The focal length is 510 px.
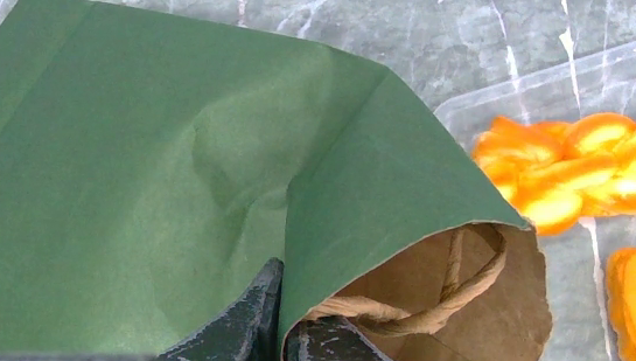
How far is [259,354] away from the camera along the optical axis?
0.274ft

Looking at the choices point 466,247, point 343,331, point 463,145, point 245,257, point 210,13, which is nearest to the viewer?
point 343,331

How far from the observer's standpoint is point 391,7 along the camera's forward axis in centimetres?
35.8

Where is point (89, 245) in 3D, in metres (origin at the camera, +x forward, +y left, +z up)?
(0.241, 0.111, -0.032)

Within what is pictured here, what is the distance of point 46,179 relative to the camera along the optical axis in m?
0.263

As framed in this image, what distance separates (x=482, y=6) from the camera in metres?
0.356

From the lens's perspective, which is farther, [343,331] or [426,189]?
[426,189]

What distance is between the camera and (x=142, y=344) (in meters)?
0.229

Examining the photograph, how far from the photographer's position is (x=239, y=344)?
3.30 inches

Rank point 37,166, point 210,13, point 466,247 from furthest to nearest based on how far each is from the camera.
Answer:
point 210,13 → point 37,166 → point 466,247

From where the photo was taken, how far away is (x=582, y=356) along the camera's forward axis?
0.960 feet

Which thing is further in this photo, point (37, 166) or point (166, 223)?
point (37, 166)

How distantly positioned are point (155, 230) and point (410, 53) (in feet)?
0.682

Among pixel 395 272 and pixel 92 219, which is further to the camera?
pixel 92 219

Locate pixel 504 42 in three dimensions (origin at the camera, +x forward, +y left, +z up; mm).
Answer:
(349, -127, 93)

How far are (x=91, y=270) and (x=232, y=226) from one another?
0.070 meters

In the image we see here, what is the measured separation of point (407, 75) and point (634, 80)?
14.9 cm

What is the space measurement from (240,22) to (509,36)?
0.185 m

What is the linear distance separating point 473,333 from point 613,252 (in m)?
0.215

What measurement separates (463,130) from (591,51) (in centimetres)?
10.5

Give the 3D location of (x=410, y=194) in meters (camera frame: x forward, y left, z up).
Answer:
(0.119, -0.022, -0.003)

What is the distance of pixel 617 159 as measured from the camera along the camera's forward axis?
0.293 m

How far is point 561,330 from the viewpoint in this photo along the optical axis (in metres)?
0.297
